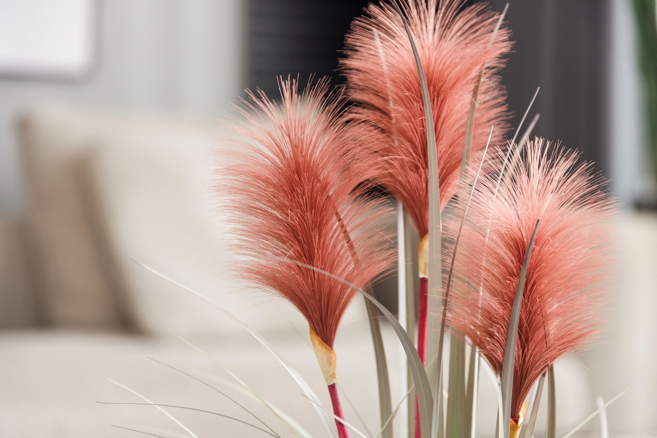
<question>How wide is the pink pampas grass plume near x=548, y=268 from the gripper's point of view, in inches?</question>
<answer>Approximately 3.8 inches.</answer>
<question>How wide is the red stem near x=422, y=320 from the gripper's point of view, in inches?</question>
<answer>Approximately 0.2 inches.</answer>
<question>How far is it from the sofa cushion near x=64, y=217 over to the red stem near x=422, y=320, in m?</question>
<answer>About 1.222 metres, straight-line.</answer>
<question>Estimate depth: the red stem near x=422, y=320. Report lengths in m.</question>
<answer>It's roughly 0.522 metres from the lens.</answer>
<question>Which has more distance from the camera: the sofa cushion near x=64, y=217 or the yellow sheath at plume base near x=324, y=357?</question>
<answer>It's the sofa cushion.</answer>
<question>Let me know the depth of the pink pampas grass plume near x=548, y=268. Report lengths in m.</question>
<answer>The pink pampas grass plume near x=548, y=268 sits about 0.434 metres away.</answer>
